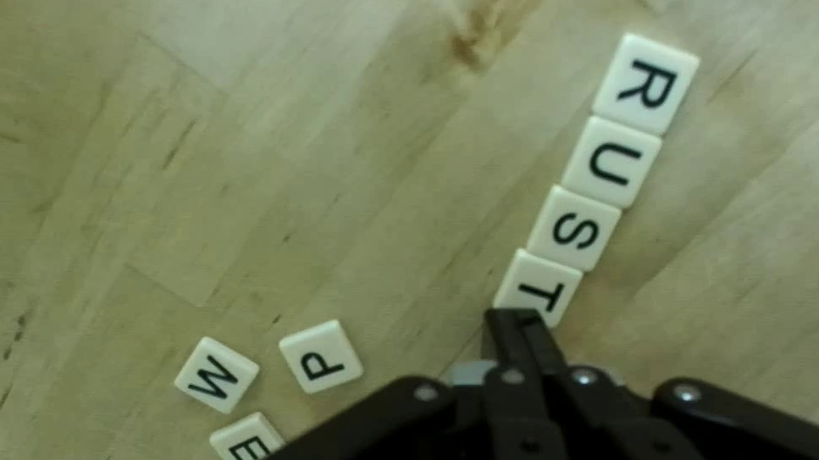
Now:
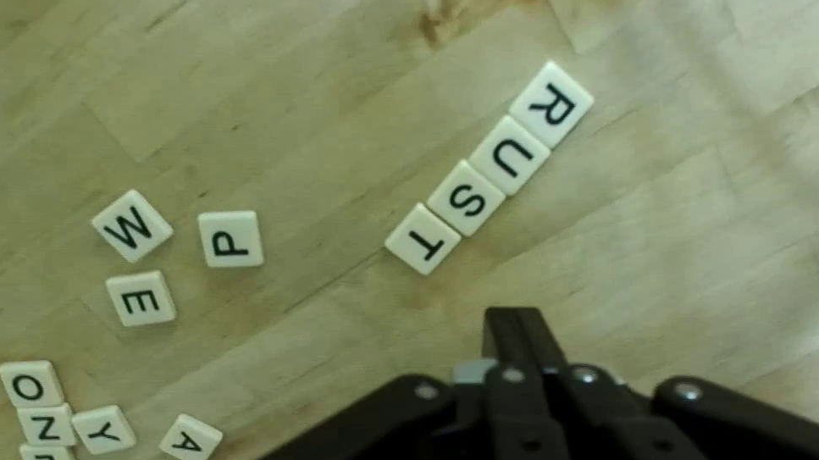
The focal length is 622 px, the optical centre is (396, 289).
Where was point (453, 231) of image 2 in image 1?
[571, 269]
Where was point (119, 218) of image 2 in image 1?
[200, 372]
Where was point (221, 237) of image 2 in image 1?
[310, 359]
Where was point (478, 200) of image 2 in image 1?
[589, 226]
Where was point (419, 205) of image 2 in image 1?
[520, 252]
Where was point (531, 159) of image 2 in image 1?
[640, 157]
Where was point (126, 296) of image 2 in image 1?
[234, 449]
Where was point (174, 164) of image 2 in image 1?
[238, 297]
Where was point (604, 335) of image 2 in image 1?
[803, 334]
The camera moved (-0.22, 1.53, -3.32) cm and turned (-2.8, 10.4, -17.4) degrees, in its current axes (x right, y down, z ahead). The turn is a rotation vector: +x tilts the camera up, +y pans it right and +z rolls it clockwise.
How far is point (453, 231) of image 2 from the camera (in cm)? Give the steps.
Same point in image 1: (571, 269)
Lens distortion: small
With the camera's turn undone = (571, 269) rotated by (2.8, -10.4, 17.4) degrees = (458, 275)
Parallax in y = 275 - 231 = 44 px
Pixels from centre = 275 - 289 = -14 px
Depth = (focal length * move down - pixels from centre * move ahead) / parallax = (622 * 1.53 - (-14) * (-3.32)) / 44 = (951.66 - 46.48) / 44 = 905.18 / 44 = 20.6 cm
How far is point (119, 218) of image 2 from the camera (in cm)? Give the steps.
Same point in image 1: (200, 372)
Lens distortion: small
With the camera's turn undone = (200, 372) rotated by (2.8, -10.4, 17.4) degrees = (56, 262)
Parallax in x = 56 - 119 = -63 px
Pixels from centre = 56 - 396 = -340 px
Depth = (focal length * move right - pixels from centre * move ahead) / parallax = (622 * (-0.22) - (-340) * (-3.32)) / (-63) = (-136.84 - 1128.8) / (-63) = -1265.64 / (-63) = 20.1 cm
